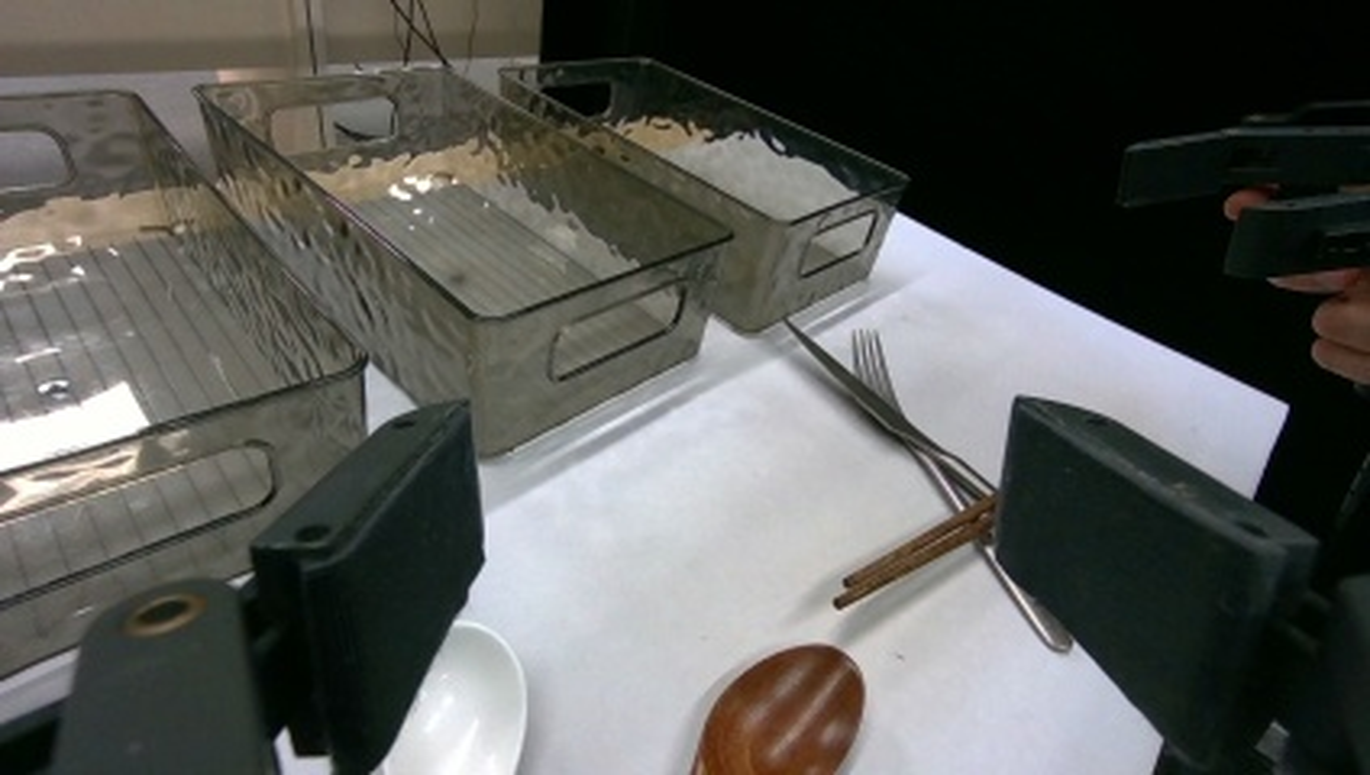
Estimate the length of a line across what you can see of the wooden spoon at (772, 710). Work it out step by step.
Real size ≈ 4.9 cm
Edges: (712, 710), (861, 710)
Size in the image = 861 - 712 = 149 px
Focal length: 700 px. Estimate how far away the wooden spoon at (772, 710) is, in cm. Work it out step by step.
Depth = focal length × real size / size in the image = 700 × 4.9 / 149 = 23.0 cm
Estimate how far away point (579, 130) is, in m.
0.45
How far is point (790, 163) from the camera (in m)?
0.53
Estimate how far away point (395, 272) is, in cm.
28.6
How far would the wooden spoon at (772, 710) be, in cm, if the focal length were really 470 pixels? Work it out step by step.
Depth = focal length × real size / size in the image = 470 × 4.9 / 149 = 15.5 cm
